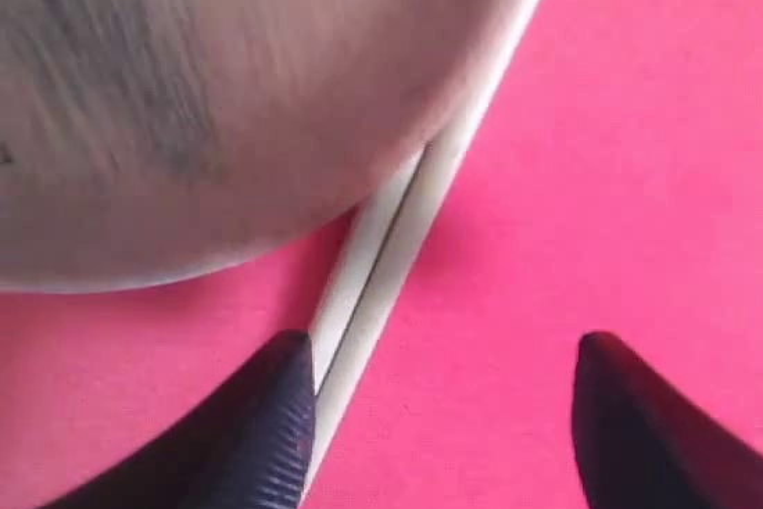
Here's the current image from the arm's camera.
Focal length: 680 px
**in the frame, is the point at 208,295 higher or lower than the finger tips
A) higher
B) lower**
A)

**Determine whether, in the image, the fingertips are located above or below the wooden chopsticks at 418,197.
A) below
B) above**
A)

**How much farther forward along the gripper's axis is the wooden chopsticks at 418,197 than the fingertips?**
0.012m

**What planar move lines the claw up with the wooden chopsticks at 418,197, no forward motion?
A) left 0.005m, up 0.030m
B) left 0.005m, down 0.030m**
A)

